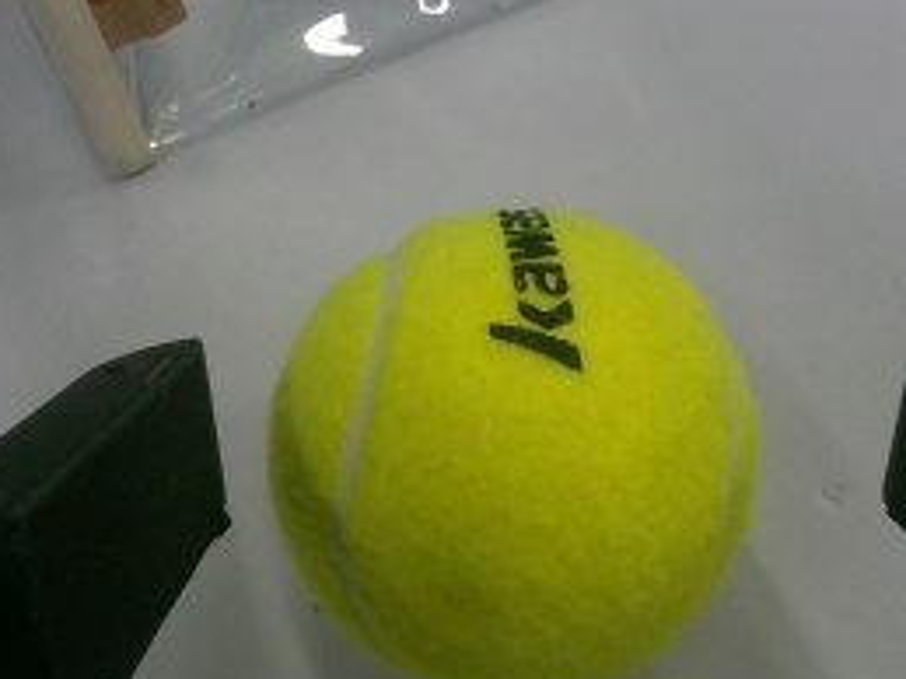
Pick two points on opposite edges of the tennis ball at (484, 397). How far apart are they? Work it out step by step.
True size ~ 5.8 cm
Endpoints: (406, 240), (622, 672)
Apparent size = sqrt((622 - 406)**2 + (672 - 240)**2) = 483 px
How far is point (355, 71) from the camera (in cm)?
18.2
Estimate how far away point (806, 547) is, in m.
0.14
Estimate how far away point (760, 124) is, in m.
0.17
